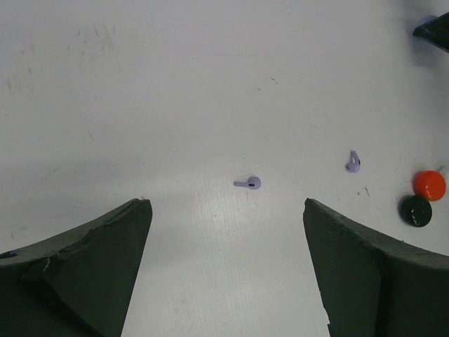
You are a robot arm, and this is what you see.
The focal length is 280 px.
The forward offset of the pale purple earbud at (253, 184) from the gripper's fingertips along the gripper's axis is 13.1 cm.
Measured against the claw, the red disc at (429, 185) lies right.
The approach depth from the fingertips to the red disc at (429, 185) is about 17.4 cm.
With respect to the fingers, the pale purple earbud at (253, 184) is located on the right.
